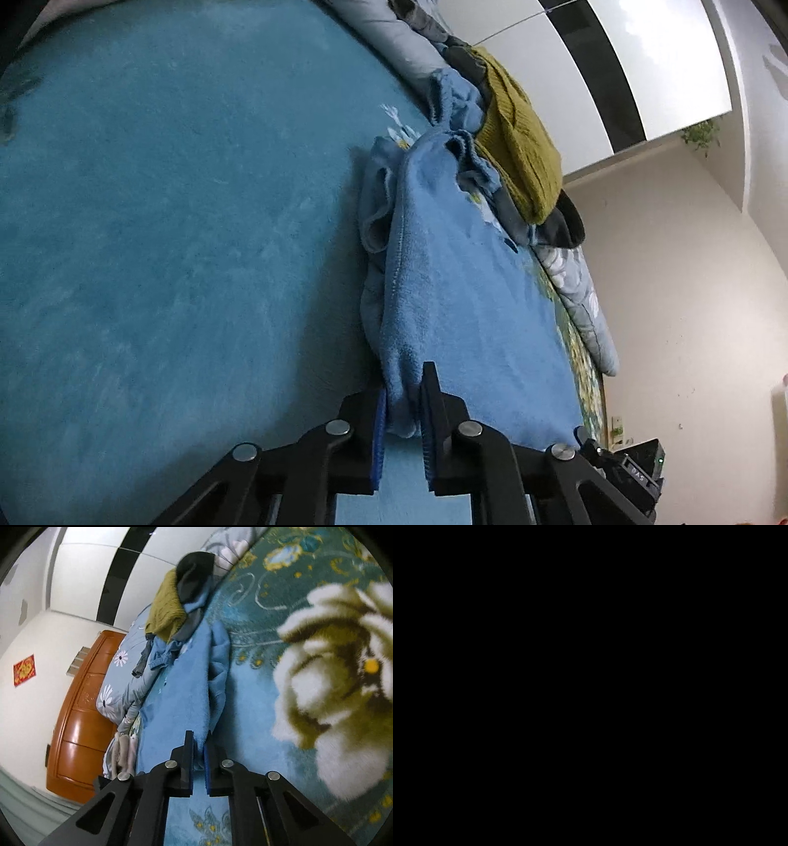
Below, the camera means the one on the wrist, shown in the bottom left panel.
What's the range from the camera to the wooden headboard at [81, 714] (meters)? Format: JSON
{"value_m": 0.893}

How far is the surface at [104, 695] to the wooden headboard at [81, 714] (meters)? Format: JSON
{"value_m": 0.298}

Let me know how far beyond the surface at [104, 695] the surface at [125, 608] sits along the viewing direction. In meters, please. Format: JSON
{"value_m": 0.595}

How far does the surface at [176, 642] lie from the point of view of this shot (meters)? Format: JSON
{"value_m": 0.387}

